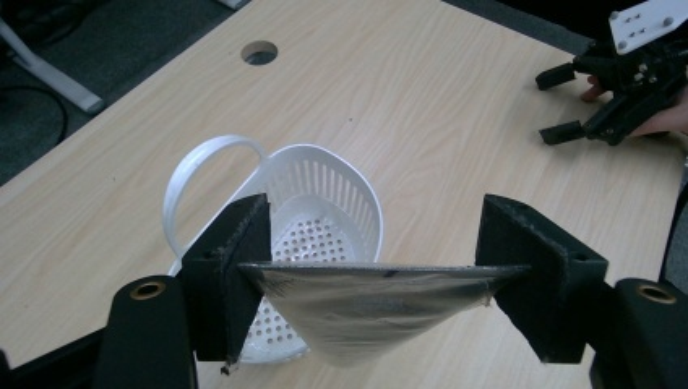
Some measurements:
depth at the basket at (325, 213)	35.2 centimeters.
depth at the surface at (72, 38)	146.3 centimeters.
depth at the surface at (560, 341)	7.0 centimeters.
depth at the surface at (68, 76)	136.1 centimeters.
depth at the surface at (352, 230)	33.2 centimeters.
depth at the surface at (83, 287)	32.2 centimeters.
